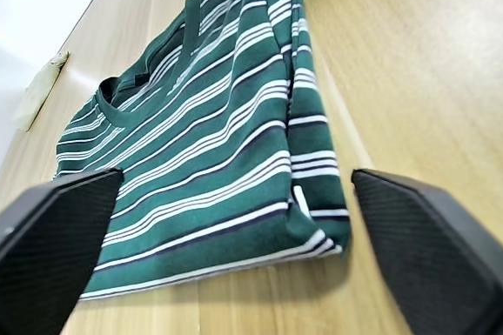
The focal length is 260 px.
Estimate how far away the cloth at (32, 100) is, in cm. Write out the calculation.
Actual size ≈ 19.2 cm
Opposite edges: (17, 128), (58, 53)
Size in pixels = √((58 - 17)² + (128 - 53)²) = 85 px
Depth = focal length × actual size / size in pixels = 260 × 19.2 / 85 = 58.7 cm
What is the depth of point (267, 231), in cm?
9.4
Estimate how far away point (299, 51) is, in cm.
12.8
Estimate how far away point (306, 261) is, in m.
0.100
